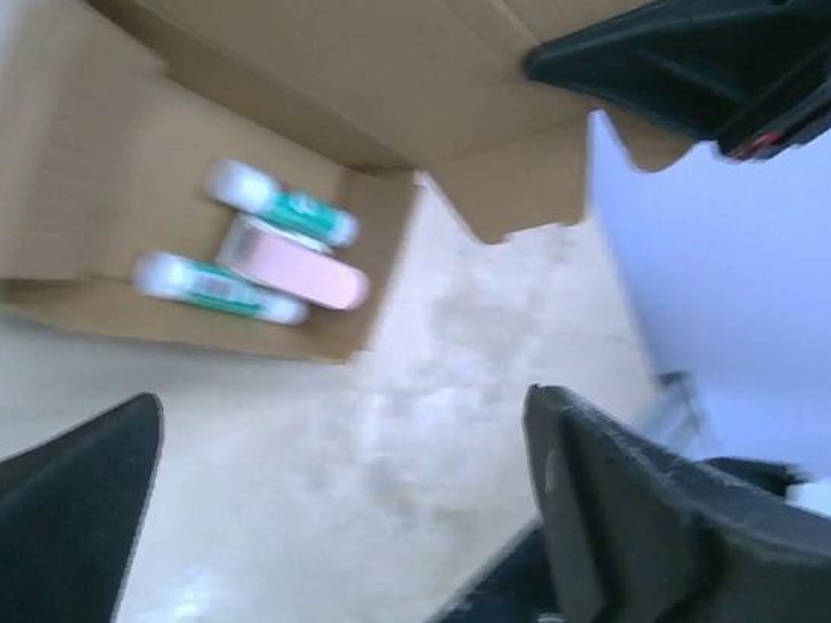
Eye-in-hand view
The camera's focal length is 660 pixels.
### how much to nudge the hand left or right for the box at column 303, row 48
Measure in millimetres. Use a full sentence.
The off-center distance of the box from the gripper centerline is 22 mm left.

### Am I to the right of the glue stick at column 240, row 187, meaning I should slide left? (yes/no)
Yes

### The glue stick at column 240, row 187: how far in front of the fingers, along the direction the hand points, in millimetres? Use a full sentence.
The approach-axis offset between the TCP and the glue stick at column 240, row 187 is 150 mm.

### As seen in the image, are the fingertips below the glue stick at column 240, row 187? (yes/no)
Yes.

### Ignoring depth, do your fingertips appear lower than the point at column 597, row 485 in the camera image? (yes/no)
No.

